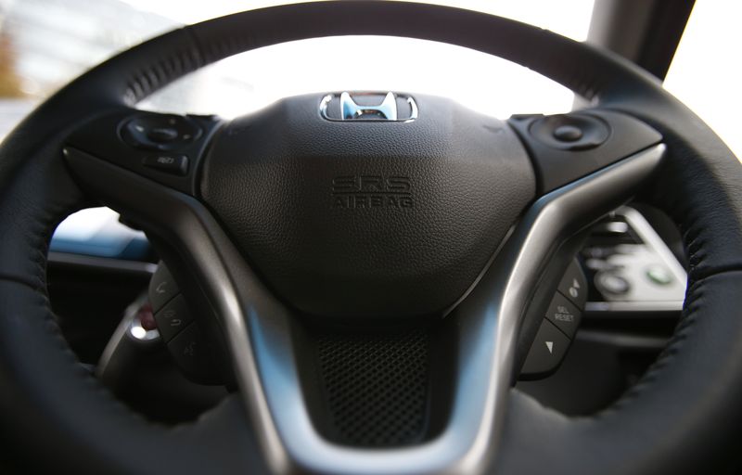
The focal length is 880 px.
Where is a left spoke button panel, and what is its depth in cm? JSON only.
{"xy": [148, 144], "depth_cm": 46.2}
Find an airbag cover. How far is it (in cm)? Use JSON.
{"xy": [368, 203], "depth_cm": 42.6}
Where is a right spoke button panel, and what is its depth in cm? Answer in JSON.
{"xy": [557, 325], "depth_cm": 44.5}
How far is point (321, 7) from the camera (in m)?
0.528
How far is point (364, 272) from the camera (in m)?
0.414
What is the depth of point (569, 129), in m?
0.479
